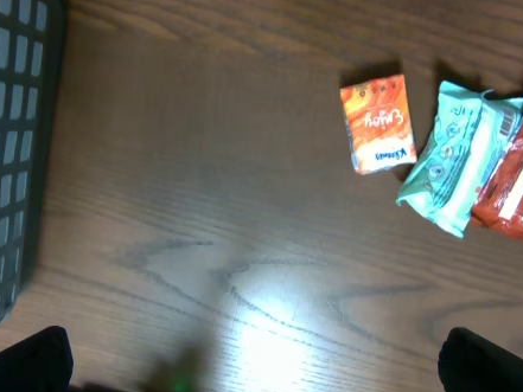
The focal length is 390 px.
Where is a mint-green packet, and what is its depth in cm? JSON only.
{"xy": [477, 123], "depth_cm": 30.2}
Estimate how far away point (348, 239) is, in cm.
37.2
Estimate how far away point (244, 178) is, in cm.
37.1
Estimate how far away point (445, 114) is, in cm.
31.1
